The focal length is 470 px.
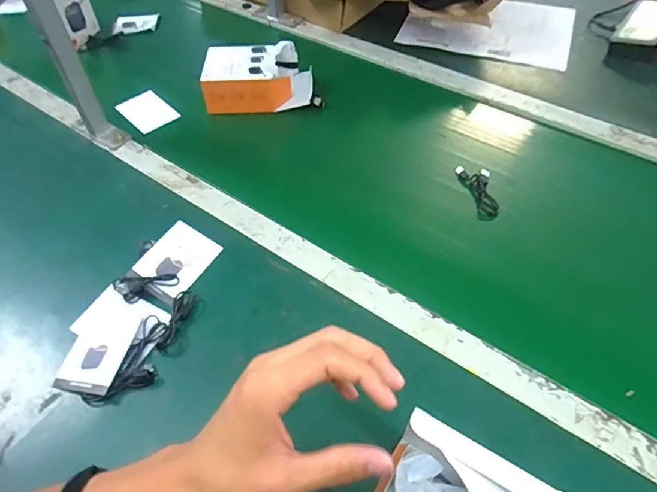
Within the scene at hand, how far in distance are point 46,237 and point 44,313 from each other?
11.8cm

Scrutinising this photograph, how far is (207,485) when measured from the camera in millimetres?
279

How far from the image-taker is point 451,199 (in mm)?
829

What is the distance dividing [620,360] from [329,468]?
0.640 metres

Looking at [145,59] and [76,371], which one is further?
[145,59]

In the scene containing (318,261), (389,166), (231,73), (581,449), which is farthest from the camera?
(389,166)

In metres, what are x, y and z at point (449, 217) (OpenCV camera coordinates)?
(0.208, -0.049, 0.838)

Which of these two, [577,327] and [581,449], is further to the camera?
[577,327]

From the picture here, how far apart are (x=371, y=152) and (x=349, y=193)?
0.079 meters

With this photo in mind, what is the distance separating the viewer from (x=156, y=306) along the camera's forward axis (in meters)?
0.523

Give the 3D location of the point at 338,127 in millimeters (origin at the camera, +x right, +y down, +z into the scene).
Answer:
(16, -198, 795)

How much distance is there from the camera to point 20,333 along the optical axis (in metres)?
0.505

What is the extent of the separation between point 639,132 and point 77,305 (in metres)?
0.802

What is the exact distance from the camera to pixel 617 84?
78.6cm

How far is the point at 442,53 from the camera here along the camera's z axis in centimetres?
85.3

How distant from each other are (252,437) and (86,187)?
0.534m

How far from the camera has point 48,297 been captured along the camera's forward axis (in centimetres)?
53.1

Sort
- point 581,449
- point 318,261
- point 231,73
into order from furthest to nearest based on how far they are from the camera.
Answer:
point 231,73 → point 318,261 → point 581,449

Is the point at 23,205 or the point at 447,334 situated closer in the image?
the point at 447,334

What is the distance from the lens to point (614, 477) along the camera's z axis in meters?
0.441

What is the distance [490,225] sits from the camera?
0.827 m

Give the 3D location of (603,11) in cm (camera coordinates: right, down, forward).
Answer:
(50.0, -43.0, 90.4)

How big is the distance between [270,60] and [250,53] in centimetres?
4.3
